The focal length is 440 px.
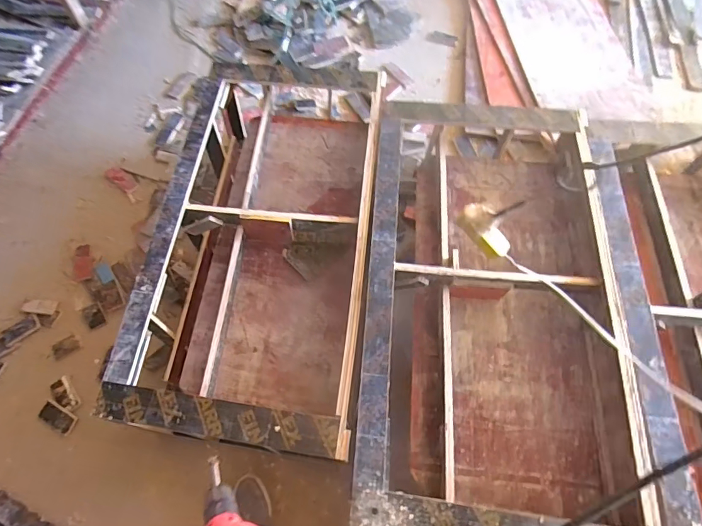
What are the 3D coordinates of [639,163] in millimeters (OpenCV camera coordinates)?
(881, -306, 1452)

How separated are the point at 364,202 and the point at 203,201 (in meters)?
0.860

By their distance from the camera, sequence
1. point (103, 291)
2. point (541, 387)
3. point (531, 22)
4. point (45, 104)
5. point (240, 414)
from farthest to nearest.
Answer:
point (531, 22)
point (45, 104)
point (103, 291)
point (541, 387)
point (240, 414)

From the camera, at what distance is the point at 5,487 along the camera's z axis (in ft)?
4.064

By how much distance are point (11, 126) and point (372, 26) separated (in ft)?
5.836

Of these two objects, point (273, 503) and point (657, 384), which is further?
point (273, 503)

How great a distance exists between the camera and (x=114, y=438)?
4.411ft

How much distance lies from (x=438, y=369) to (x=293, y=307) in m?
0.432

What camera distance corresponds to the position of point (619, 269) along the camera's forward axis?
119.5 cm

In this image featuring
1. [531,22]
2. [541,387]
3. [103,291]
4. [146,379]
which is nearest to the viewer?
[541,387]

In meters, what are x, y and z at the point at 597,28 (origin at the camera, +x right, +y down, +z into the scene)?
(1.114, -1.074, 2.134)

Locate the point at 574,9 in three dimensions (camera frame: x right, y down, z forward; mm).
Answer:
(1053, -1209, 2213)

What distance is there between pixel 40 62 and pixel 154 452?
1.882 m

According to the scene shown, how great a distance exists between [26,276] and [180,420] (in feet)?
3.638

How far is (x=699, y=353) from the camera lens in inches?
47.16

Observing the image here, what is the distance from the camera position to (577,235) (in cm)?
137.7

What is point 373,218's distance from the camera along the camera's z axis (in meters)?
1.208

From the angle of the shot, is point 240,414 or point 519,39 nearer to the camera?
point 240,414

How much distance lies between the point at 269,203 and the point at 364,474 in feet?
2.875

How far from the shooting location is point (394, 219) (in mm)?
1206

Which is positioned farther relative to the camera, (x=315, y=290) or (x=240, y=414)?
(x=315, y=290)

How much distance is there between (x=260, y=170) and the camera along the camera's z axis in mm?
1485

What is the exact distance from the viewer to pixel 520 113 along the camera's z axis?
4.444 feet
